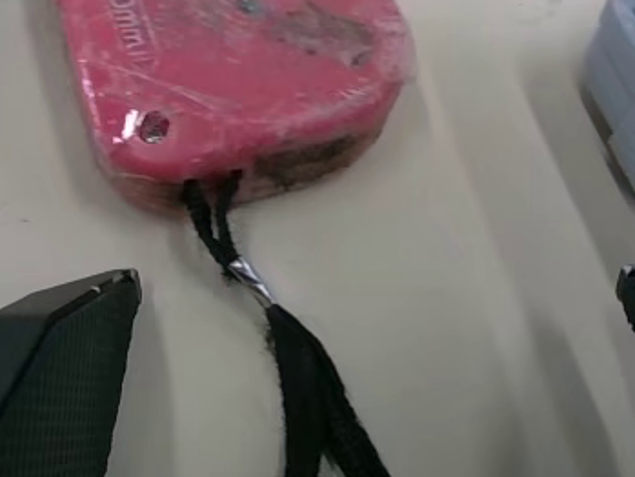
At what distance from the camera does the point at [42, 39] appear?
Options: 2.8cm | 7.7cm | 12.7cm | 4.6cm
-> 12.7cm
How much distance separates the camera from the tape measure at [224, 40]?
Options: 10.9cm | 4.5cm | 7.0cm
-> 10.9cm
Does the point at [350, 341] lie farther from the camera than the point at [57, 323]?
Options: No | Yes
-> Yes
